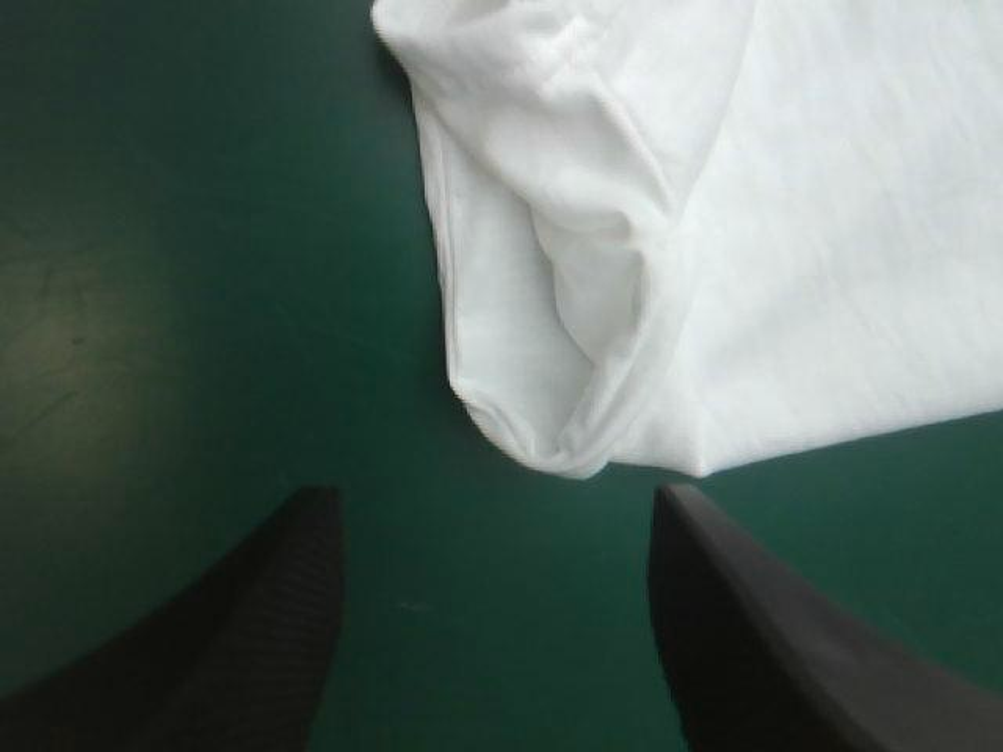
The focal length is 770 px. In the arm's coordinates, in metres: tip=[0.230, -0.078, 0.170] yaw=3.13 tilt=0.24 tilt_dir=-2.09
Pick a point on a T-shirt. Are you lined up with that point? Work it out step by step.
T-shirt: pixel (784, 234)
Spot straight below the gripper: (460, 408)
Gap right in the picture ≈ 0.092 m
Gap up in the picture ≈ 0.043 m
Picture right, in the arm's axes = (cos(yaw), sin(yaw)) = (cos(3.13), sin(3.13)) = (-1.000, 0.012)
Picture up, in the arm's axes = (-sin(yaw), cos(yaw)) = (-0.012, -1.000)
Move = gap right * picture right + gap up * picture up = 0.092 * (-1.000, 0.012) + 0.043 * (-0.012, -1.000) = (-0.093, -0.042) m
Goal = tip + move = (0.230, -0.078) + (-0.093, -0.042) = (0.137, -0.120) m
Distance to move = sqrt((-0.093)^2 + (-0.042)^2) = 0.102 m
Lined up (within 0.02 m)? 0.102 >= 0.02, so no
